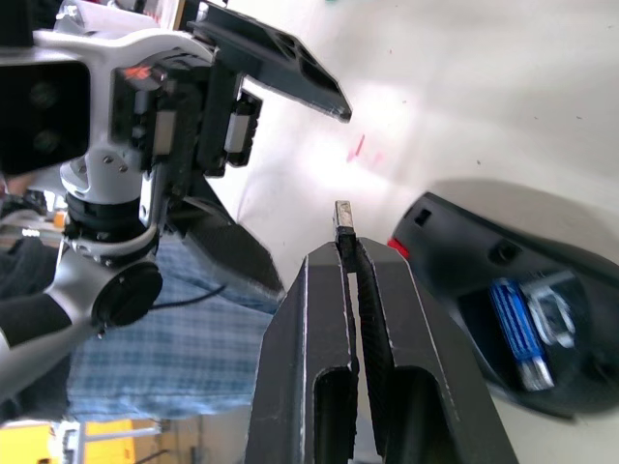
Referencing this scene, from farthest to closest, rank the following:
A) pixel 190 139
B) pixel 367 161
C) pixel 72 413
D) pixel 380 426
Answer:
pixel 72 413 → pixel 367 161 → pixel 190 139 → pixel 380 426

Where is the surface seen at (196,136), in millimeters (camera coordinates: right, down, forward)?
(-48, -40, 166)

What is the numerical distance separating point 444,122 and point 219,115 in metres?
0.111

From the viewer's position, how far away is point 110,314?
0.295 metres

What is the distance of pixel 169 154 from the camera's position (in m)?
0.160

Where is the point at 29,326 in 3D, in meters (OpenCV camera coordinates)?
(-0.205, 0.073, 0.276)

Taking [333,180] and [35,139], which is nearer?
[35,139]

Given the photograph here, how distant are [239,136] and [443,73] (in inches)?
4.36

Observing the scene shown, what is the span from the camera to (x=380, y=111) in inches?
9.20

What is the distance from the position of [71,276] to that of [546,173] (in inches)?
12.52

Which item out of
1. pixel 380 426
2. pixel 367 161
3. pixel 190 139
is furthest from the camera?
pixel 367 161

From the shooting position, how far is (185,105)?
153mm

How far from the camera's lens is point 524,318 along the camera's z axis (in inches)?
4.98

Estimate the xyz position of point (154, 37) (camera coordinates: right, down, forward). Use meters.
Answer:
(-0.062, -0.078, 0.154)

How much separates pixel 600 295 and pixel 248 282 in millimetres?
118

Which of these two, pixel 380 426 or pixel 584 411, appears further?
pixel 584 411

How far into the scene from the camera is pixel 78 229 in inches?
10.36

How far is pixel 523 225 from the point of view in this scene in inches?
5.90

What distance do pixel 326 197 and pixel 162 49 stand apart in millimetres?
148

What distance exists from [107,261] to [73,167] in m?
0.082

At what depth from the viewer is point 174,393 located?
2.326ft

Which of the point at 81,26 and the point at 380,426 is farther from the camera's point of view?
the point at 81,26

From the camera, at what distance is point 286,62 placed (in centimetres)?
12.7
